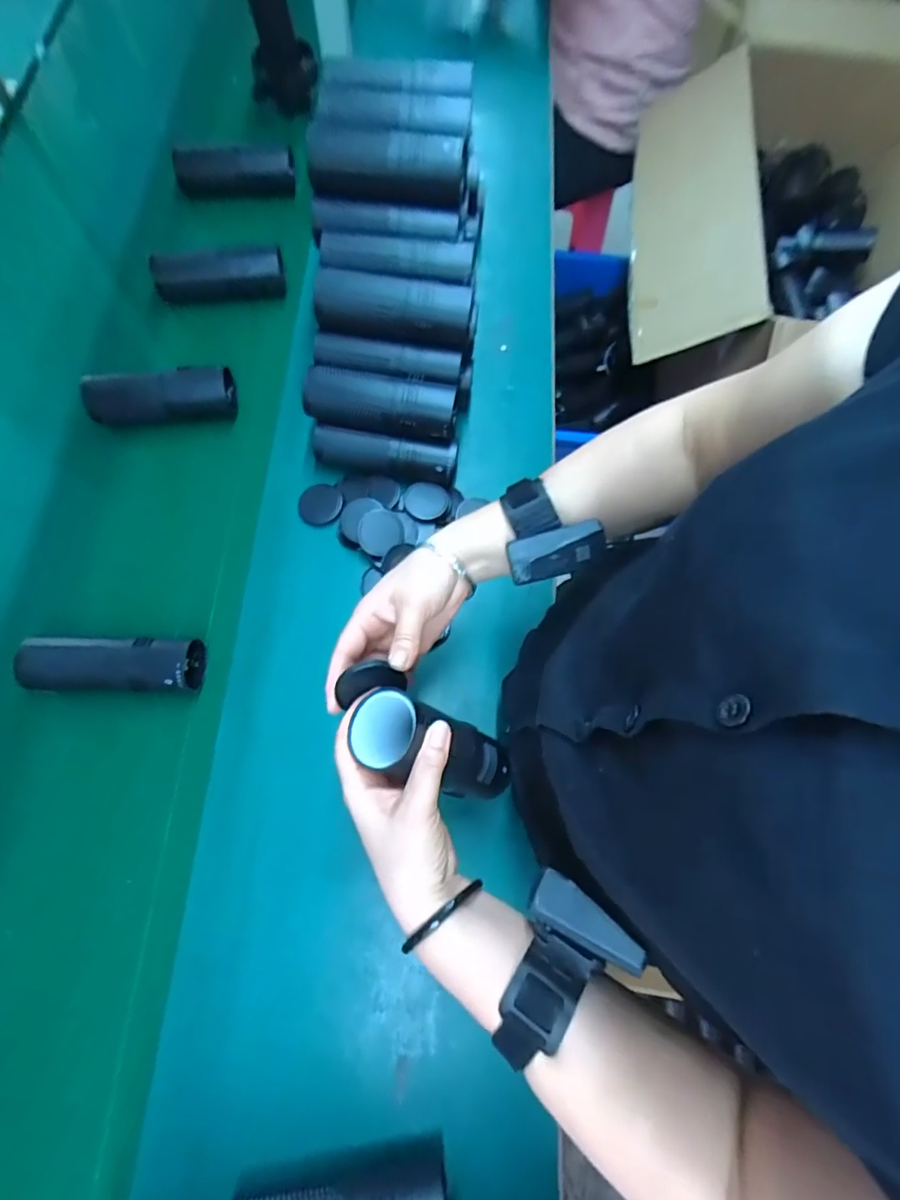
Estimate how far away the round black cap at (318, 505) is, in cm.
61.9
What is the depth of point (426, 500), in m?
0.607
